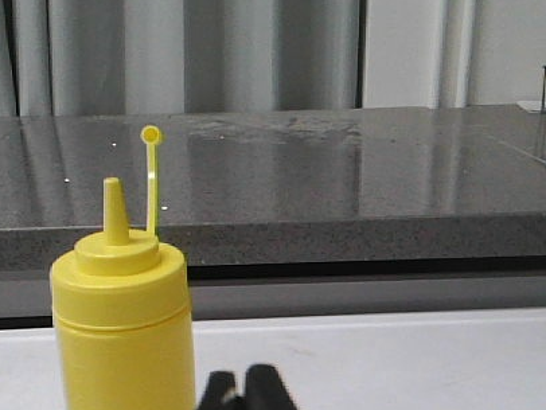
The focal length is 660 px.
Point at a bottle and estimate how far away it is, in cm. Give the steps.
Location: (123, 389)
Edge pixels: (57, 341), (189, 324)
Apparent size = √((189 - 57)² + (341 - 324)²) = 133 px
Physical size ≈ 5.9 cm
Depth = focal length · physical size / apparent size = 660 · 5.9 / 133 = 29.3 cm
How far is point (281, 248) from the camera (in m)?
0.585
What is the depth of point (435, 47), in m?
1.141
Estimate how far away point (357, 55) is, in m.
1.183
